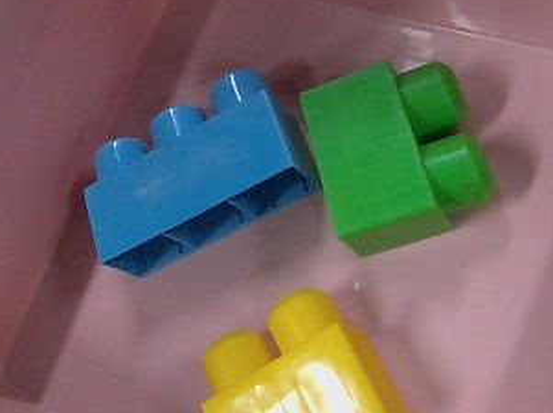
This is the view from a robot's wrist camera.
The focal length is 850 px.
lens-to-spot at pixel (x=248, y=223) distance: 375 mm
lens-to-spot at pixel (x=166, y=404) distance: 372 mm
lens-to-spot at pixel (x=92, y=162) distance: 420 mm
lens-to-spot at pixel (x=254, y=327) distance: 364 mm
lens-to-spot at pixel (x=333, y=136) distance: 333 mm
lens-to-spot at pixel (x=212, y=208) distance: 373 mm
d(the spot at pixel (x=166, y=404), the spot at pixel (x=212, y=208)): 86 mm
